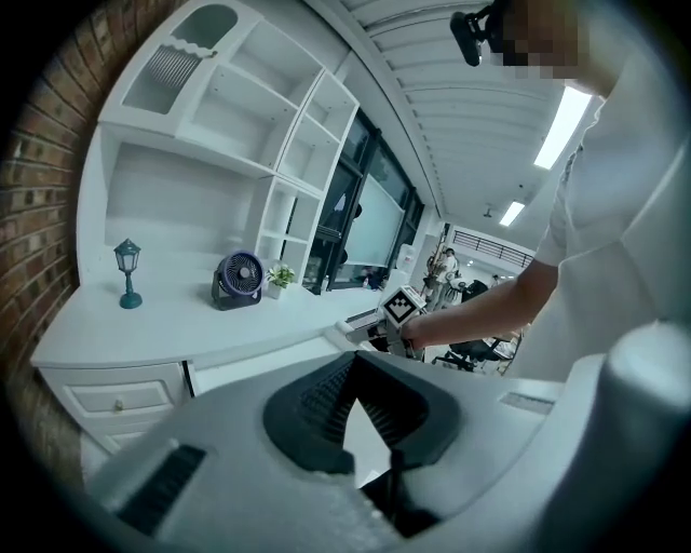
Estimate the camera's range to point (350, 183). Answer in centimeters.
180.0 cm.
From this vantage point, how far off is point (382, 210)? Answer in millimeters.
2552 mm.
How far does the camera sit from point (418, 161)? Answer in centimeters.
221.3 cm.
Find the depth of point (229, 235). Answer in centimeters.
77.6 cm.
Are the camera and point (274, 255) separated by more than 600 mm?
Yes.
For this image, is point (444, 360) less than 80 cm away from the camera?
No.
